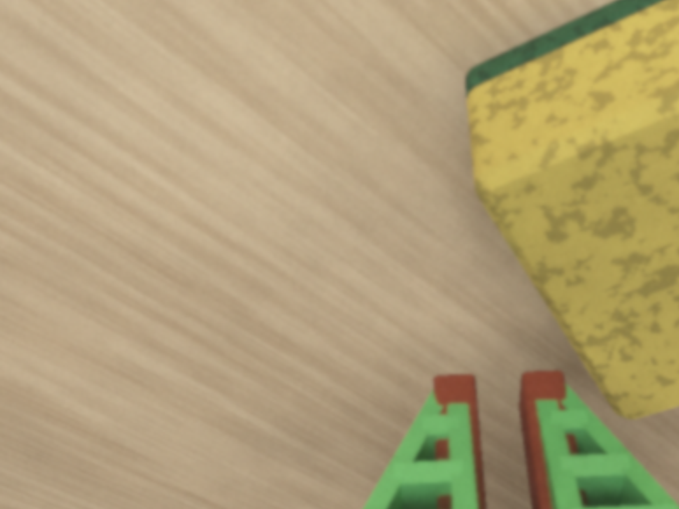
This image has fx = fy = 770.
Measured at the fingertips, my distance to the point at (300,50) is 67 mm.
